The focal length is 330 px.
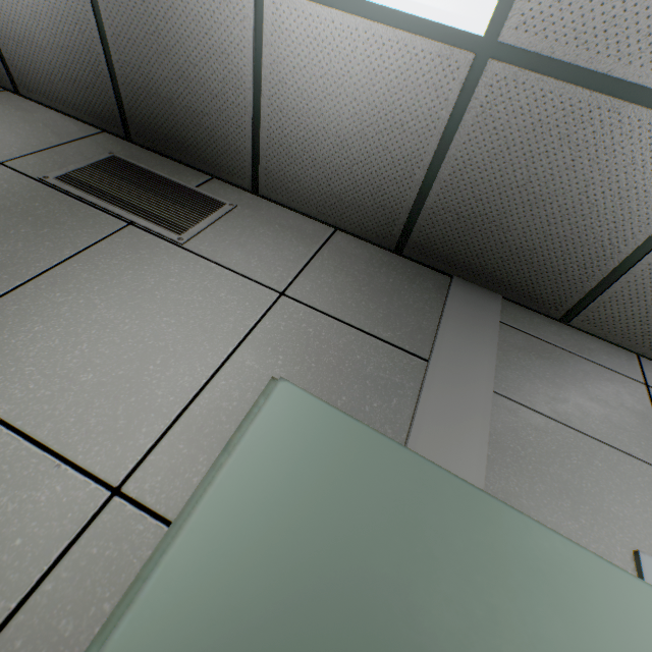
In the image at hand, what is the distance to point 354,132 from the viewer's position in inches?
64.5

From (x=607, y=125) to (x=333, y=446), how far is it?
1.57 meters

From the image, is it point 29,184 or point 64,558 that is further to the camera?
point 29,184

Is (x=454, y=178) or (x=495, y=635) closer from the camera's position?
(x=495, y=635)

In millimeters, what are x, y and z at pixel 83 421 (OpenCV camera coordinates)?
(-798, 313, 1070)

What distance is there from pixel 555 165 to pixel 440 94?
58cm

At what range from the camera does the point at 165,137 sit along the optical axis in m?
2.12

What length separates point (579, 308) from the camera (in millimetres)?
1766

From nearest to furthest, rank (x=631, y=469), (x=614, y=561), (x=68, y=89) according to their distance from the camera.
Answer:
(x=614, y=561)
(x=631, y=469)
(x=68, y=89)

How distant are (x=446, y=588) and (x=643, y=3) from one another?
1835 mm

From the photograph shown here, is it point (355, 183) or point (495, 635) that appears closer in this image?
point (495, 635)

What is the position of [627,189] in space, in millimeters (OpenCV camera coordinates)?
(1250, -565, 1354)

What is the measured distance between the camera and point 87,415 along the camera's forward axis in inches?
42.7

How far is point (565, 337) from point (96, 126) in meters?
3.34

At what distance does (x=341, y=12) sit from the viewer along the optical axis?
1354mm

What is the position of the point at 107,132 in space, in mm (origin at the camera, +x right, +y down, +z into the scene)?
(-1549, -1368, 2311)

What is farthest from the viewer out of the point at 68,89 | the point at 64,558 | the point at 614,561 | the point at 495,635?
the point at 68,89

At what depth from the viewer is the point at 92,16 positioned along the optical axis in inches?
70.7

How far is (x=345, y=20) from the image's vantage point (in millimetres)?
1366

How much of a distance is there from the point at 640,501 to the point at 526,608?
0.81 m

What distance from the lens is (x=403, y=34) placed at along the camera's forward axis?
1318 millimetres

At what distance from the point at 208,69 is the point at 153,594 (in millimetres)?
2196

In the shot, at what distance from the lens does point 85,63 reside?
200 cm
